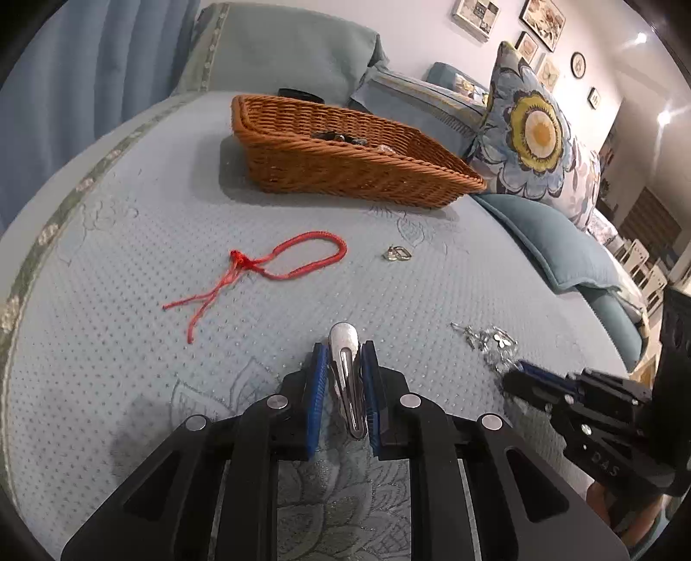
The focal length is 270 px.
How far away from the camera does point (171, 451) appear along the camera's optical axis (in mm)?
52

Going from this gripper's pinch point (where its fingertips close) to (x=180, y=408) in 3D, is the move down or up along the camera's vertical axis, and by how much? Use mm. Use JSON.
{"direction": "down", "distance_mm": 19}

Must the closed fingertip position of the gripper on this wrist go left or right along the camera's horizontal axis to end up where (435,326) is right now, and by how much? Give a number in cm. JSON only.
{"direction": "right", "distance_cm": 6.1}

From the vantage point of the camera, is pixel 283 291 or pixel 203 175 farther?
pixel 203 175

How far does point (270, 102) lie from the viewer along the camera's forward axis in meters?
0.275

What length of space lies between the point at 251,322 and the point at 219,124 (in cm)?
39.2

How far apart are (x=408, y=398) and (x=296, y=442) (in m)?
0.038

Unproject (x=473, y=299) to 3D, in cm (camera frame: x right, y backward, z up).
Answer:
(10.8, -20.5, -1.1)

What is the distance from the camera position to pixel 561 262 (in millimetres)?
354

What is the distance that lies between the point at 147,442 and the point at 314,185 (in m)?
0.228

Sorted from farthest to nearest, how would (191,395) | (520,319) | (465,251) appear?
(465,251), (520,319), (191,395)

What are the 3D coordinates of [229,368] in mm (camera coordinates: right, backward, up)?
(-53, -111, -38)

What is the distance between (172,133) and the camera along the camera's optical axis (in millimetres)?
290

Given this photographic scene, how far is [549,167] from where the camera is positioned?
42.0cm

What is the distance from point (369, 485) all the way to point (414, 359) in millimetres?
76

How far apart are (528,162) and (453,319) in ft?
1.586

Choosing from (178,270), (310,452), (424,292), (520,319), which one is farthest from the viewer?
(520,319)

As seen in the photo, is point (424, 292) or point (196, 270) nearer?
point (196, 270)

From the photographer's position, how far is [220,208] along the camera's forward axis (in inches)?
7.41

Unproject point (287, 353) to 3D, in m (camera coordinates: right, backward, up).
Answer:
(-0.029, -0.127, -0.034)

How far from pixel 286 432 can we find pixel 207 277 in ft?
0.352

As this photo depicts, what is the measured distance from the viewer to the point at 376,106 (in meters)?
0.813

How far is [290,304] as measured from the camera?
0.484 feet

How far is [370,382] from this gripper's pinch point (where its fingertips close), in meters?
0.042

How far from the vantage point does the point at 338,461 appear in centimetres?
9.8

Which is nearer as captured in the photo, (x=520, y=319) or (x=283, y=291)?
(x=283, y=291)

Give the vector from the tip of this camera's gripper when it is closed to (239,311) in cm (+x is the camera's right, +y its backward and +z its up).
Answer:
(-5.6, -0.3, 2.1)
